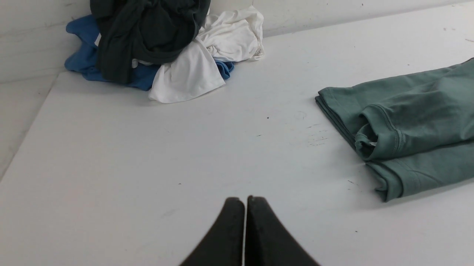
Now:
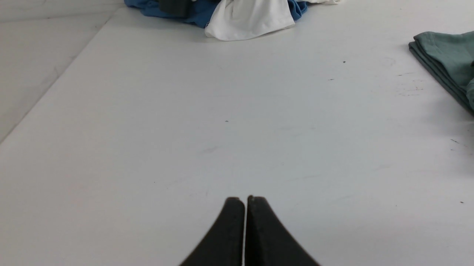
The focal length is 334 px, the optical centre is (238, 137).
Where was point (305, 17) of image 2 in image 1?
[233, 75]
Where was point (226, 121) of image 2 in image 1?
[179, 184]
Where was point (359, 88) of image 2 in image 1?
[281, 141]
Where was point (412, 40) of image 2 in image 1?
[317, 94]
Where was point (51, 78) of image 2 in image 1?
[7, 157]
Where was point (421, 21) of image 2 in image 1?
[324, 74]
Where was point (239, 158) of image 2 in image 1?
[193, 217]
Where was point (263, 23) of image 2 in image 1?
[198, 86]
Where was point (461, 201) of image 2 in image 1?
[355, 231]
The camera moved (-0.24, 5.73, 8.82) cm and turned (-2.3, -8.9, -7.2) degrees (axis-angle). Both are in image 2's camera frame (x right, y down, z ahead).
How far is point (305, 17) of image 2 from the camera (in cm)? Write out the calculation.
In image 1: (233, 75)
Lens distortion: small
Without the rotation = (233, 75) rotated by (2.3, 8.9, 7.2) degrees = (294, 63)
Shift in y = 63 − 17 = 46 px
Pixels from centre = 63 − 137 = -74 px
Depth = (focal length × move down − pixels from centre × move ahead) / shift = (334 × 5.73 − (-74) × 8.82) / 46 = (1913.82 − (-652.68)) / 46 = 2566.5 / 46 = 55.8 cm
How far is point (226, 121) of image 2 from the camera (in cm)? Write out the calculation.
In image 1: (179, 184)
Lens distortion: small
Without the rotation = (179, 184) rotated by (2.3, 8.9, 7.2) degrees = (227, 165)
Shift in y = 165 − 121 = 44 px
Pixels from centre = 165 − 137 = 28 px
Depth = (focal length × move down − pixels from centre × move ahead) / shift = (334 × 5.73 − 28 × 8.82) / 44 = (1913.82 − 246.96) / 44 = 1666.86 / 44 = 37.9 cm
